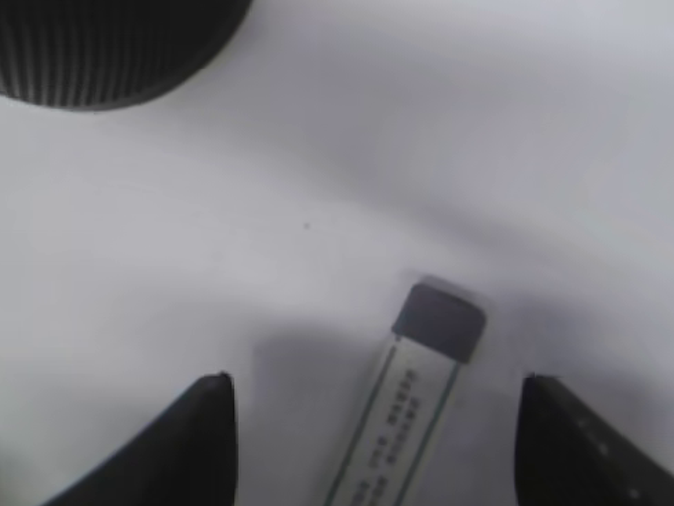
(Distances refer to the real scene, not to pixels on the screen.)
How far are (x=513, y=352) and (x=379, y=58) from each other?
6.5cm

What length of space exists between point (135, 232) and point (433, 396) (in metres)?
0.07

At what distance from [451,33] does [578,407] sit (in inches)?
3.01

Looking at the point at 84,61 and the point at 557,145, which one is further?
the point at 557,145

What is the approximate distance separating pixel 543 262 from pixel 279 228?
0.05 metres

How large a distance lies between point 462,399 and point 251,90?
7.7cm

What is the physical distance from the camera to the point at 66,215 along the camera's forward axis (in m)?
0.15

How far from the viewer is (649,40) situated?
0.13m

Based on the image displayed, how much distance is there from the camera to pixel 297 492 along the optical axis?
142 mm

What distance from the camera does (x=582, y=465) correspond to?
0.09 metres

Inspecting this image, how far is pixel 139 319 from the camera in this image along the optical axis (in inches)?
5.70

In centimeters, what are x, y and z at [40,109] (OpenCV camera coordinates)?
(-6.2, -3.0, 14.6)

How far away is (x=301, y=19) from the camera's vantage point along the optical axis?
0.456 feet

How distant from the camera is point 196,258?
0.469 ft

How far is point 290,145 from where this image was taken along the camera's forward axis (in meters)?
0.14

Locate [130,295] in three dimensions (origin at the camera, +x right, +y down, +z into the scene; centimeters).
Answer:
(-4.3, 0.9, 14.5)

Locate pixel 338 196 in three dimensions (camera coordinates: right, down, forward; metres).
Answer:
(0.000, -0.012, 0.139)

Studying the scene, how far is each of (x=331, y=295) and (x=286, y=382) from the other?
20 millimetres

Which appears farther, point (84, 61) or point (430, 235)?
point (430, 235)

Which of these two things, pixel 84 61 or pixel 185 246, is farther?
pixel 185 246

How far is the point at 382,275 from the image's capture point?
0.14m
